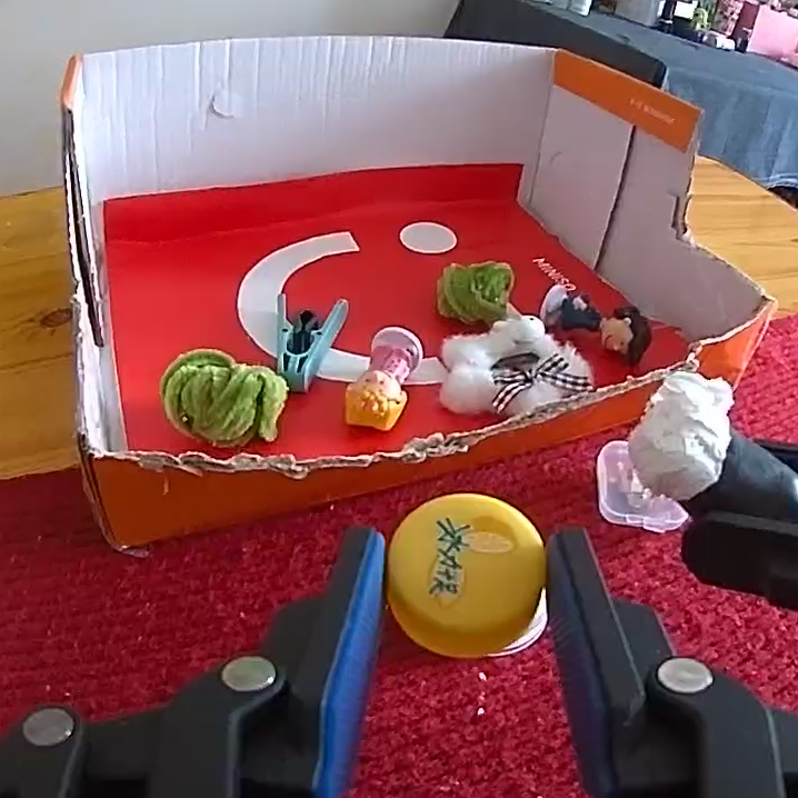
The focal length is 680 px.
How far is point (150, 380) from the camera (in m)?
0.255
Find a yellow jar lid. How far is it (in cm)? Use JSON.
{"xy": [470, 578], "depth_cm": 11.7}
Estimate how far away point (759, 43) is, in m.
1.349
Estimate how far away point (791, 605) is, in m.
0.128
